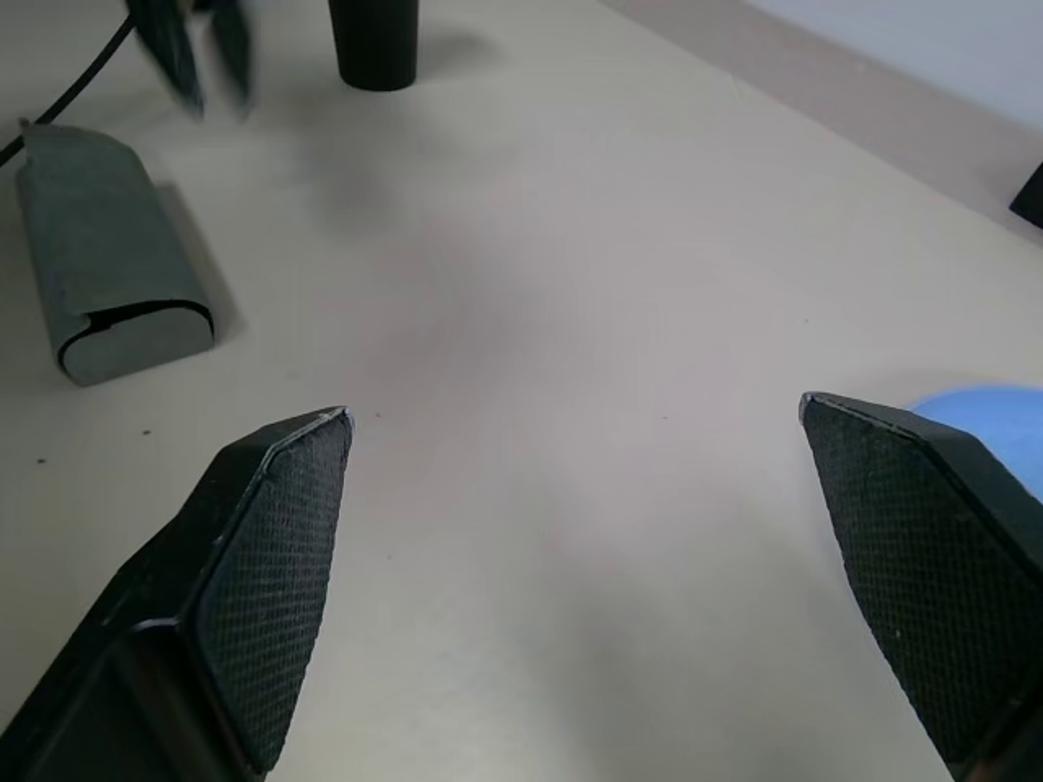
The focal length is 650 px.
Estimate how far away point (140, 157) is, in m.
0.39
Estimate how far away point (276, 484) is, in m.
0.07
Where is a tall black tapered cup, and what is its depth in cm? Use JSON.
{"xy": [372, 38], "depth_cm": 45.9}
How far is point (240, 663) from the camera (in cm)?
6.2
